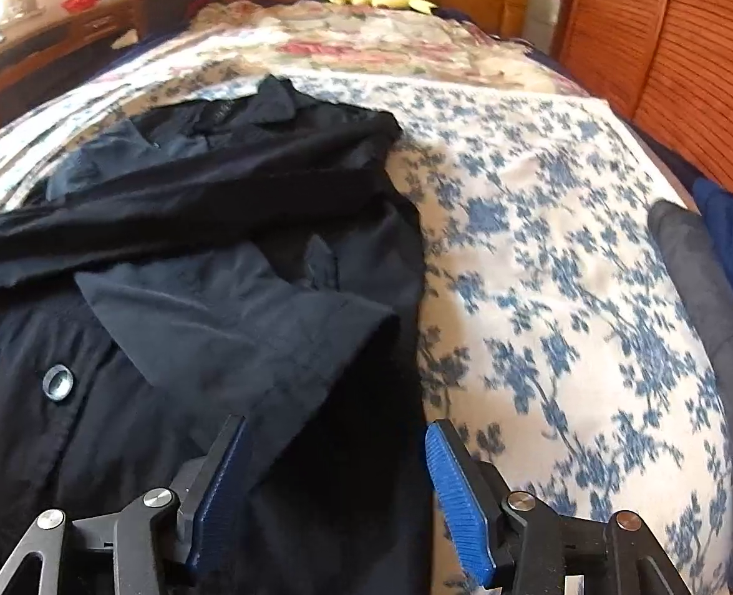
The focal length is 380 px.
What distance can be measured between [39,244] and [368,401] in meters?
0.291

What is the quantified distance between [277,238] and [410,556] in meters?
0.230

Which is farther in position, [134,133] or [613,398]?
[134,133]

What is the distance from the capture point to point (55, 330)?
0.201m

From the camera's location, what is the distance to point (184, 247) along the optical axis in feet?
0.855

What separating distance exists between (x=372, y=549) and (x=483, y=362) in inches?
5.31

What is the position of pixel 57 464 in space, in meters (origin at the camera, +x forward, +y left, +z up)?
(0.147, 0.173, -0.091)

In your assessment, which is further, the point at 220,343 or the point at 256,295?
the point at 256,295

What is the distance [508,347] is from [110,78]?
113.1cm

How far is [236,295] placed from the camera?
0.229 metres

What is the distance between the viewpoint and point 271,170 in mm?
315

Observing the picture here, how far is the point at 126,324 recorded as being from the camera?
0.199 metres

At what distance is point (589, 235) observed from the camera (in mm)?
368

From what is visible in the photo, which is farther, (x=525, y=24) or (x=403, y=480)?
(x=525, y=24)

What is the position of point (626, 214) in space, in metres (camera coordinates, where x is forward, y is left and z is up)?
(0.400, -0.331, 0.111)

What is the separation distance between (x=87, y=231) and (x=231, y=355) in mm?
182

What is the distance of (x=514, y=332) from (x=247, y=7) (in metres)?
1.738

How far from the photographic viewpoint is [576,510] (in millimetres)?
161

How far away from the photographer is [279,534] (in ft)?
0.478

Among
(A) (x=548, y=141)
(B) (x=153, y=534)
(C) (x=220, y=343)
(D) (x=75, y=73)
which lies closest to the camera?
(B) (x=153, y=534)

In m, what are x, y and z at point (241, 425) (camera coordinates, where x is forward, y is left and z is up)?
(0.100, 0.035, -0.036)

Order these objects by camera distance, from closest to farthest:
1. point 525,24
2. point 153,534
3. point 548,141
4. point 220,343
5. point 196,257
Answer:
point 153,534 < point 220,343 < point 196,257 < point 548,141 < point 525,24

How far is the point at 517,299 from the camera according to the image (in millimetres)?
288
